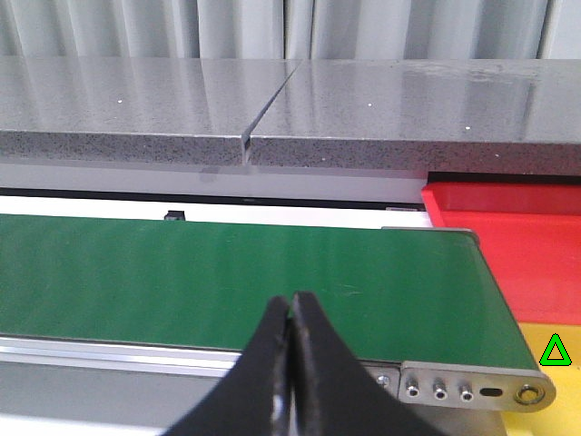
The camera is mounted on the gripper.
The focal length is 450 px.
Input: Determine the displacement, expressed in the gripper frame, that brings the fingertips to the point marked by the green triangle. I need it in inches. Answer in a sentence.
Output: I'd say 7.6 inches to the right, 5.6 inches down and 7.0 inches forward.
